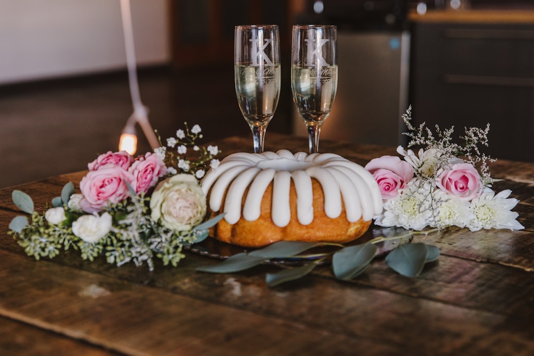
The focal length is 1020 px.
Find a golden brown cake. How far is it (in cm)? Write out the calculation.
Location: (290, 198)
Edges: (205, 193), (381, 199)
Size in the image = √((381 - 205)² + (199 - 193)²) = 176 px
Actual size ≈ 22.1 cm
Depth = focal length × actual size / size in the image = 1020 × 22.1 / 176 = 128.1 cm
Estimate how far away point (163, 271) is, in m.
1.240
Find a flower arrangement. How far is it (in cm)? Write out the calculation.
Location: (125, 207)
Edges: (18, 241), (218, 163)
Size in the image = √((218 - 18)² + (241 - 163)²) = 215 px
Actual size ≈ 27.0 cm
Depth = focal length × actual size / size in the image = 1020 × 27.0 / 215 = 128.1 cm
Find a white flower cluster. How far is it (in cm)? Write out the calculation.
Location: (441, 183)
Edges: (366, 165), (517, 203)
Size in the image = √((517 - 366)² + (203 - 165)²) = 156 px
Actual size ≈ 20.9 cm
Depth = focal length × actual size / size in the image = 1020 × 20.9 / 156 = 136.7 cm
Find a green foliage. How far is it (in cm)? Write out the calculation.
Location: (339, 260)
Edges: (196, 268), (438, 253)
Size in the image = √((438 - 196)² + (268 - 253)²) = 242 px
Actual size ≈ 29.2 cm
Depth = focal length × actual size / size in the image = 1020 × 29.2 / 242 = 123.1 cm
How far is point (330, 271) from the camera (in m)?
1.235
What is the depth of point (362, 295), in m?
1.171
